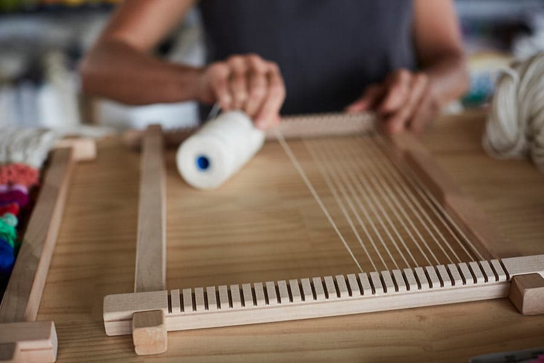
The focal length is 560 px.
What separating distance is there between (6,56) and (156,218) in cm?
164

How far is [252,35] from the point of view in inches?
49.0

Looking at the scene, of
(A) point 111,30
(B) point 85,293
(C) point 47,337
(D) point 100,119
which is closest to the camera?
(C) point 47,337

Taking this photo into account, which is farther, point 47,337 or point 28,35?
point 28,35

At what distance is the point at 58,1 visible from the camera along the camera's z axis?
1946 millimetres

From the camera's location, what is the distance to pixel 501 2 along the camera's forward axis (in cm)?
217

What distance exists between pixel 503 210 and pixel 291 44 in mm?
663

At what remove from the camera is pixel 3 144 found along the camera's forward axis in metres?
0.79

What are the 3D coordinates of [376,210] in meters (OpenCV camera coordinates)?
(0.13, 0.04, 0.72)

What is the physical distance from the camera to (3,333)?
50cm

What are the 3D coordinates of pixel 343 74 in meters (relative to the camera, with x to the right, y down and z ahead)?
(0.16, -0.24, 1.26)

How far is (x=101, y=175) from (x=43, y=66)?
1430mm

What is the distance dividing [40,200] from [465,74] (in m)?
0.93

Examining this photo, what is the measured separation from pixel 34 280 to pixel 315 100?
2.73 feet

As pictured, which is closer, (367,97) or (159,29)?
(367,97)

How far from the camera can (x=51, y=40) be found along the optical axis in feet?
7.37

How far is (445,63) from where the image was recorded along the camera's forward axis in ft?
4.09

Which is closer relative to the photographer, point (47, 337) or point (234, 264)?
point (47, 337)

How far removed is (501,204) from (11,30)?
1.99 meters

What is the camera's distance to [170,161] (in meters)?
0.87

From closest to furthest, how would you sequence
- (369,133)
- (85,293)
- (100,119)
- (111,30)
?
(85,293) < (369,133) < (111,30) < (100,119)

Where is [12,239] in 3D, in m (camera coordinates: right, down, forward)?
(-0.28, 0.06, 0.62)

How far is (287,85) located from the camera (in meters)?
1.27
